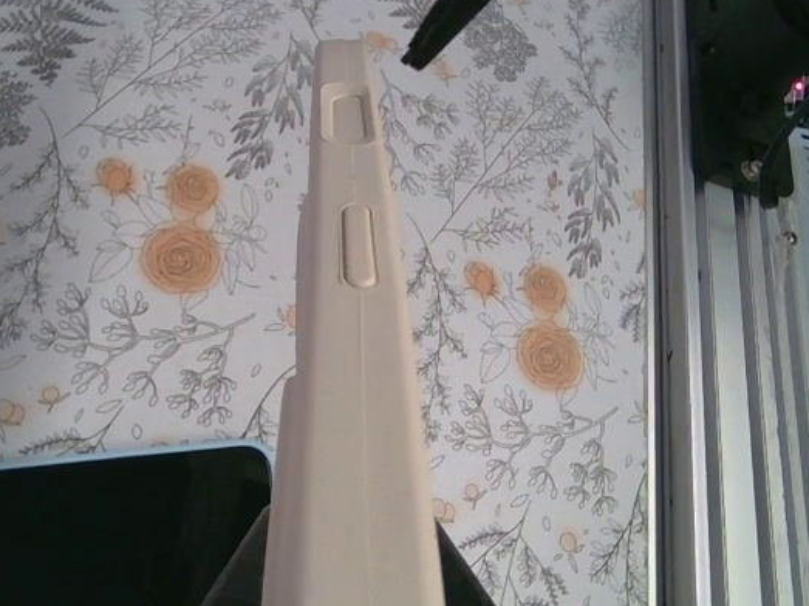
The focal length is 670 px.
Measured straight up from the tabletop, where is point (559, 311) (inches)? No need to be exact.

0 inches

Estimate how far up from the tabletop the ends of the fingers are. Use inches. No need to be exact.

8 inches

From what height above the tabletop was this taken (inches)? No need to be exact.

12 inches

